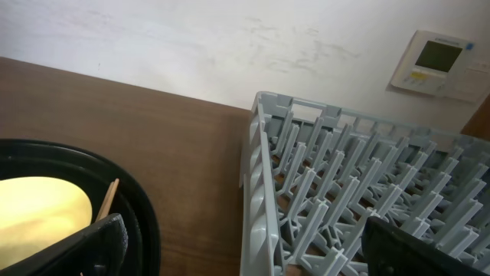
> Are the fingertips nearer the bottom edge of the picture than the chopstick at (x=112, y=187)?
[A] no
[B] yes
B
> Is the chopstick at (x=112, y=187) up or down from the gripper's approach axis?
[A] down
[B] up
A
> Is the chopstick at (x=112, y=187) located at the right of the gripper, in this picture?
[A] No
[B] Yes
A
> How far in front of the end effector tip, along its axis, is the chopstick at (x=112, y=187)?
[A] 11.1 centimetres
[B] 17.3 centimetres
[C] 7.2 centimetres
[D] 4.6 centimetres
B
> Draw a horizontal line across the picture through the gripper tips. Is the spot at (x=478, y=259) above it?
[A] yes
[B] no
B
